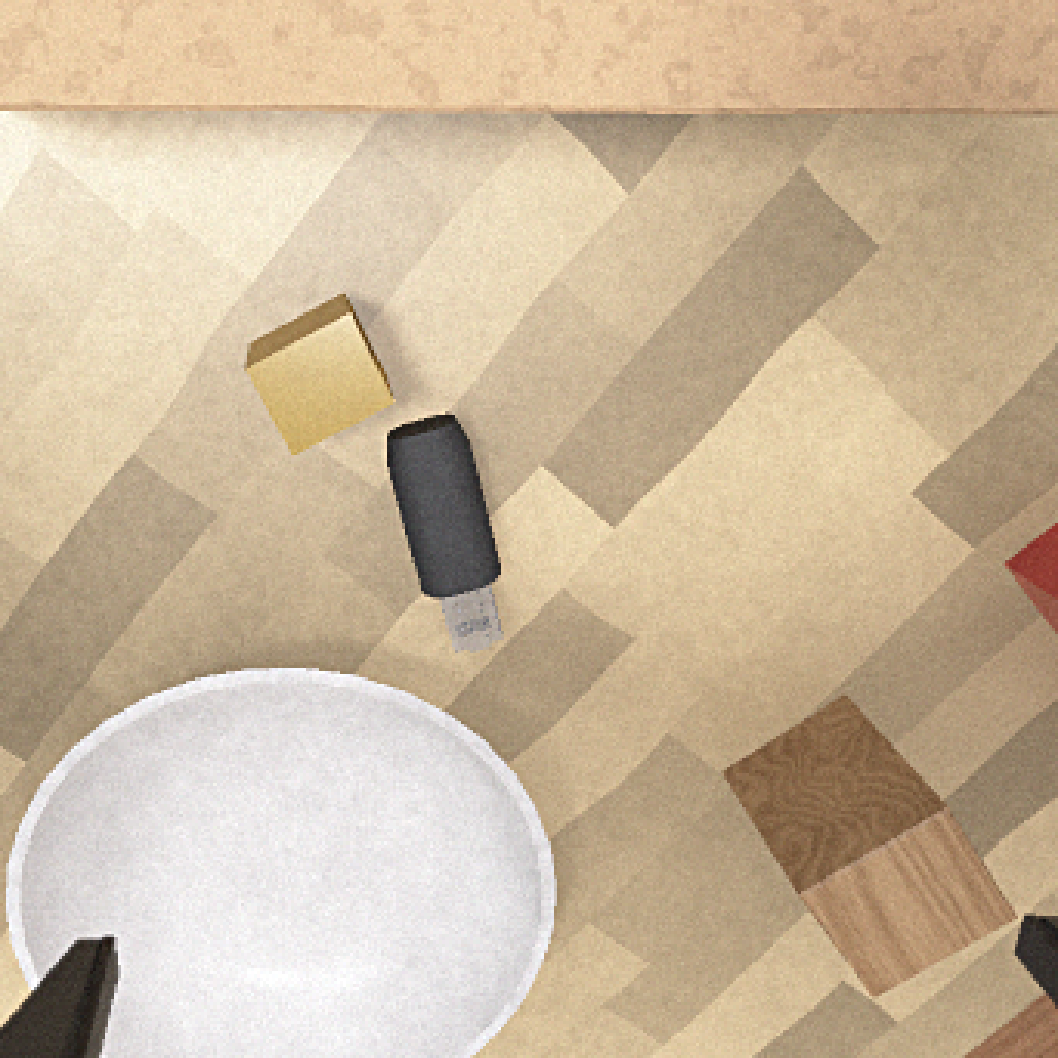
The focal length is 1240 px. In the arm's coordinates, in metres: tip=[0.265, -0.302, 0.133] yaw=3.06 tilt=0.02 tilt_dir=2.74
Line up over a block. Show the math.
Block: at (317, 375)
Going straight down, the gripper lands at: (412, 454)
Error right in the picture ≈ -0.020 m
Error up in the picture ≈ 0.019 m
Picture right, in the arm's axes = (cos(yaw), sin(yaw)) = (cos(3.06), sin(3.06)) = (-0.997, 0.082)
Picture up, in the arm's axes = (-sin(yaw), cos(yaw)) = (-0.082, -0.997)
Move = error right × picture right + error up × picture up = -0.020 × (-0.997, 0.082) + 0.019 × (-0.082, -0.997) = (0.018, -0.021) m
Target = tip + move = (0.265, -0.302) + (0.018, -0.021) = (0.283, -0.323) m
Length of the move = √(0.018² + (-0.021)²) = 0.028 m
Lined up before the move (within 0.02 m)? 0.028 ≥ 0.02, so no
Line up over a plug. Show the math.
Plug: at (447, 524)
Going straight down, the gripper lands at: (412, 454)
Error right in the picture ≈ 0.007 m
Error up in the picture ≈ -0.015 m
Picture right, in the arm's axes = (cos(yaw), sin(yaw)) = (cos(3.06), sin(3.06)) = (-0.997, 0.082)
Picture up, in the arm's axes = (-sin(yaw), cos(yaw)) = (-0.082, -0.997)
Move = error right × picture right + error up × picture up = 0.007 × (-0.997, 0.082) + (-0.015) × (-0.082, -0.997) = (-0.006, 0.016) m
Target = tip + move = (0.265, -0.302) + (-0.006, 0.016) = (0.259, -0.286) m
Length of the move = √((-0.006)² + 0.016²) = 0.017 m
Lined up before the move (within 0.02 m)? 0.017 < 0.02, so yes
